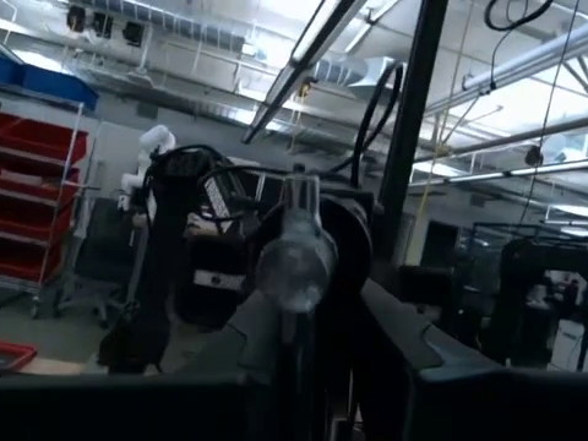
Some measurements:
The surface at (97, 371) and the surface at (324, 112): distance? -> 411.7 centimetres.
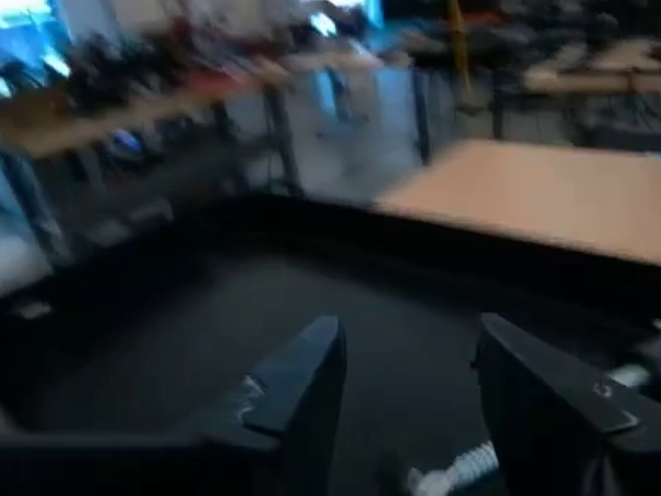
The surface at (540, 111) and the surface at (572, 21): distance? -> 64.2 centimetres.
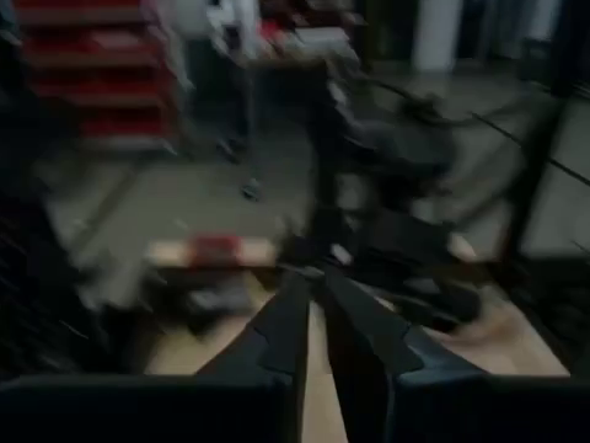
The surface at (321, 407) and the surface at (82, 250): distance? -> 227.5 centimetres.
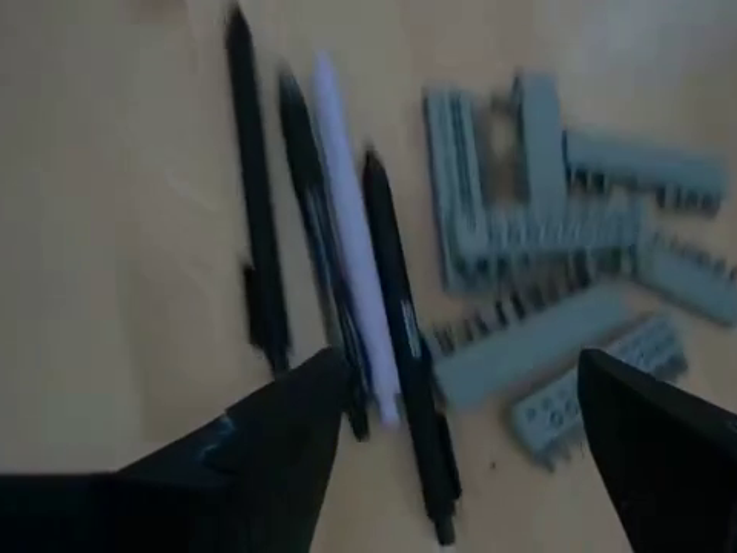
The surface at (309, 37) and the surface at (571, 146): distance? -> 11.9 centimetres.
